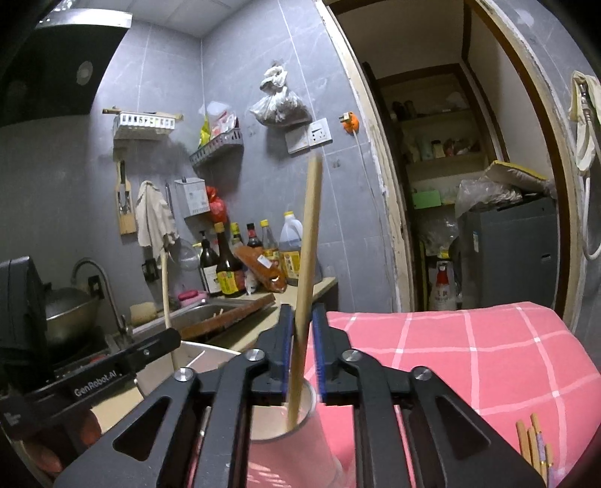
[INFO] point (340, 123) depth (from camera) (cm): 68
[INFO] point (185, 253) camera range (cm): 88
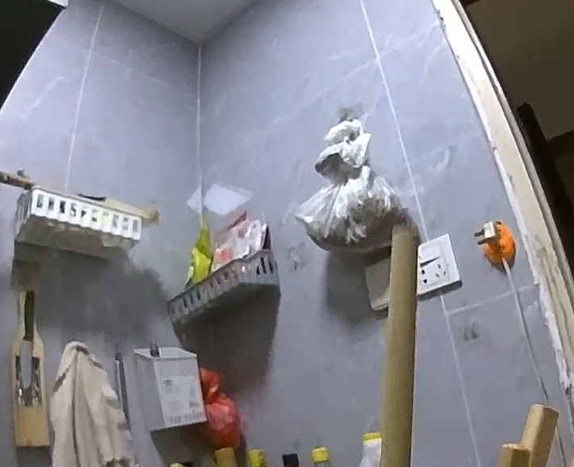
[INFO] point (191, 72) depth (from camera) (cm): 155
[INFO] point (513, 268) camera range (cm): 72
